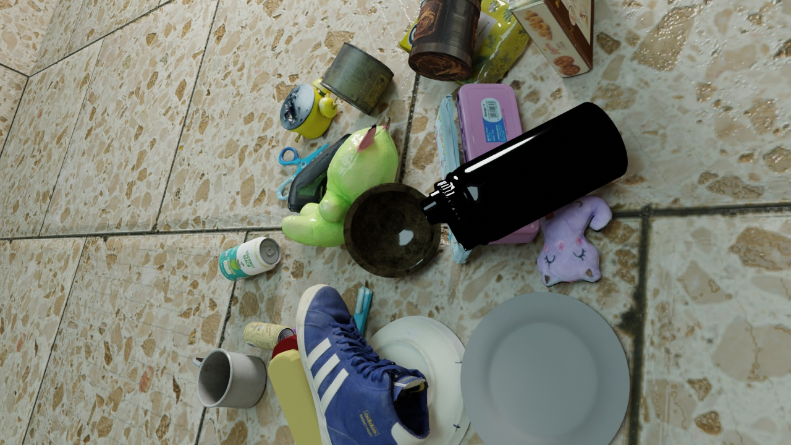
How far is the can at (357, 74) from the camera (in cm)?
86.0
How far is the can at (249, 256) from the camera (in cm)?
92.5
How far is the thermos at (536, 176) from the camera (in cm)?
58.4
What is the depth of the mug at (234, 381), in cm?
86.0
